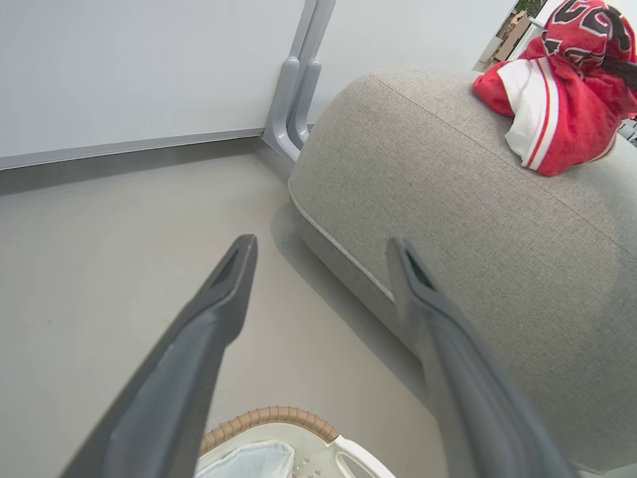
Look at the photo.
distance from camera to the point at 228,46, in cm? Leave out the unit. 50.8
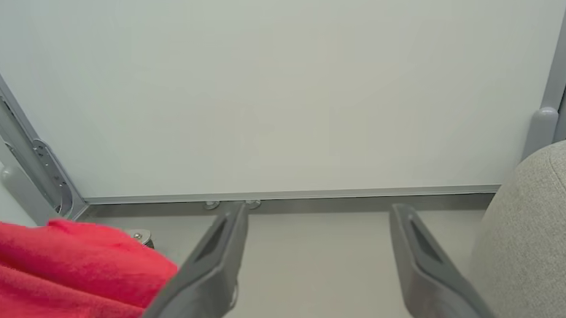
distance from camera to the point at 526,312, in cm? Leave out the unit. 26.8
